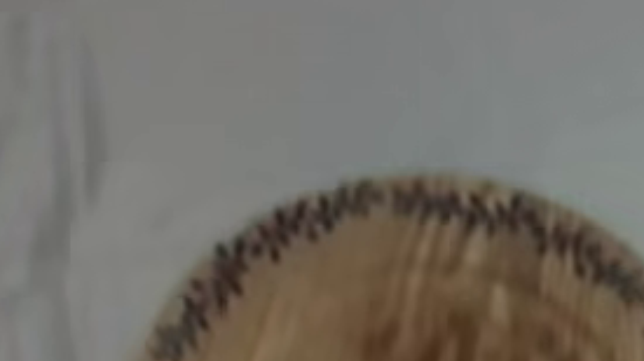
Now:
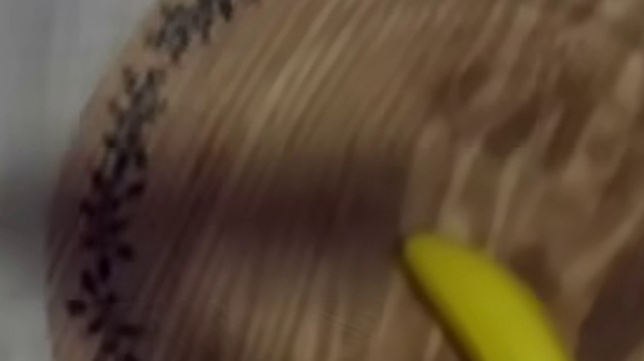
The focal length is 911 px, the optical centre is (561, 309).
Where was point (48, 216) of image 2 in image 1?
out of view
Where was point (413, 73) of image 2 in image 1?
[348, 339]
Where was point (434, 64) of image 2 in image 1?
[361, 329]
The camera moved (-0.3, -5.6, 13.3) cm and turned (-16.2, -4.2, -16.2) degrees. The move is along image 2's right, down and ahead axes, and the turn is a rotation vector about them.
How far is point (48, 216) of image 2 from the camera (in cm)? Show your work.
Same point in image 1: out of view, so can't triangulate
Estimated depth: about 33.4 cm
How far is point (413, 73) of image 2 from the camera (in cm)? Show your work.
Same point in image 1: (348, 339)
Lens distortion: too large to triangulate
Estimated depth: about 35.3 cm
